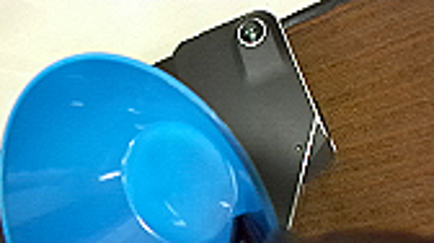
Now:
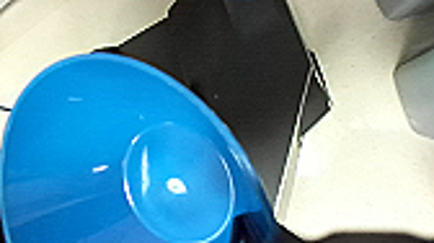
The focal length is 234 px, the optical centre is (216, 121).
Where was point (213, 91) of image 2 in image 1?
hidden
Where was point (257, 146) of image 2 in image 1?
hidden
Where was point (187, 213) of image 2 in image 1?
out of view
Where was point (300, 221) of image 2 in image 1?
out of view
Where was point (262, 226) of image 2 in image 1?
on the gripper
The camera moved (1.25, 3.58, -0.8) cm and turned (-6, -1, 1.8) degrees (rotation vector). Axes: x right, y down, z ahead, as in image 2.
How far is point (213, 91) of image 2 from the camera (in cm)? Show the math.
Same point in image 1: hidden, so can't triangulate
Depth by eye: about 44.9 cm
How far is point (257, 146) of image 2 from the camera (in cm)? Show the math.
Same point in image 1: hidden, so can't triangulate
Depth by eye: about 41.0 cm
